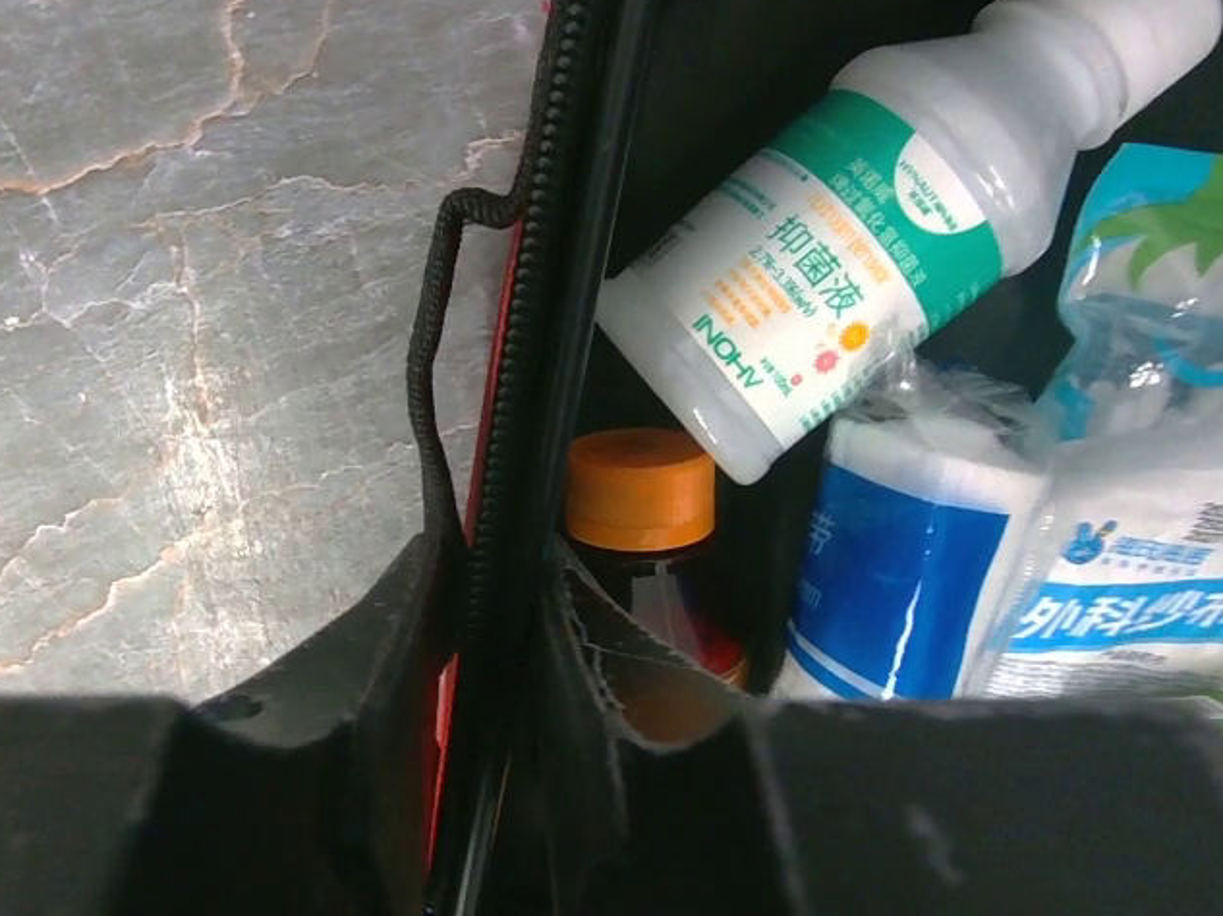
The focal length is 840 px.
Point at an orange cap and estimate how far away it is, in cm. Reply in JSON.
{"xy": [638, 470], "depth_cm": 15.0}
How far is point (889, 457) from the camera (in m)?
0.141
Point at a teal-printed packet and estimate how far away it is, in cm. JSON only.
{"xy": [1189, 283], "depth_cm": 16.0}
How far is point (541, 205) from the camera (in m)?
0.104
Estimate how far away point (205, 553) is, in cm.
20.2
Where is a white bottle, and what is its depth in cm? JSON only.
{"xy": [893, 205], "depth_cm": 13.5}
